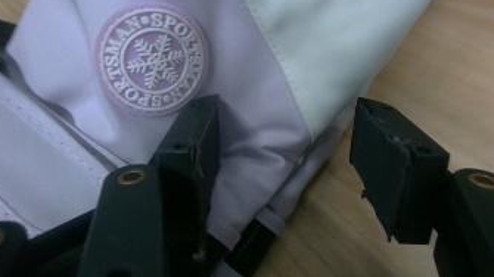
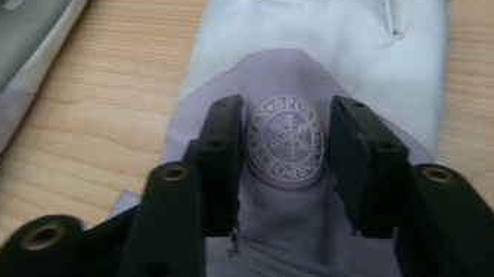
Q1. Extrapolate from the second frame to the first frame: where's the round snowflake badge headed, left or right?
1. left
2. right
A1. 1.

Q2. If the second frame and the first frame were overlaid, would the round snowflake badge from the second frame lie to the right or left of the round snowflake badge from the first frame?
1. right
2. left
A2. 1.

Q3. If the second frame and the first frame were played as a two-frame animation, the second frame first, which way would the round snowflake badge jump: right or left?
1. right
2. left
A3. 2.

